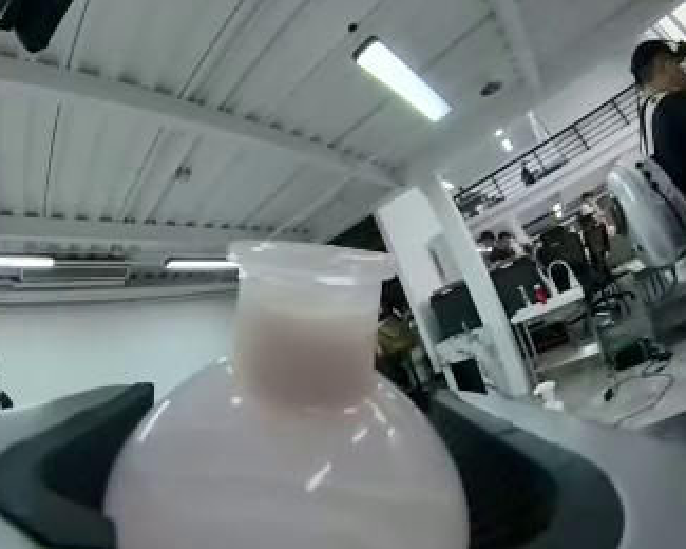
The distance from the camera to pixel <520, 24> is 1.73 metres.
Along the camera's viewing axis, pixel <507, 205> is 6.71 metres out.
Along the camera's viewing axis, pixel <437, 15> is 1.72 metres out.
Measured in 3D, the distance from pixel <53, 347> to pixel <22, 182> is 2.28 metres.
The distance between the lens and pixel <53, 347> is 2.83 metres.
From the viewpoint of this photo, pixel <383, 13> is 1.59 metres away.
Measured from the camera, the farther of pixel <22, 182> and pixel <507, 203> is pixel <507, 203>.
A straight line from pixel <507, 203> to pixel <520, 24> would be 5.51 metres long.
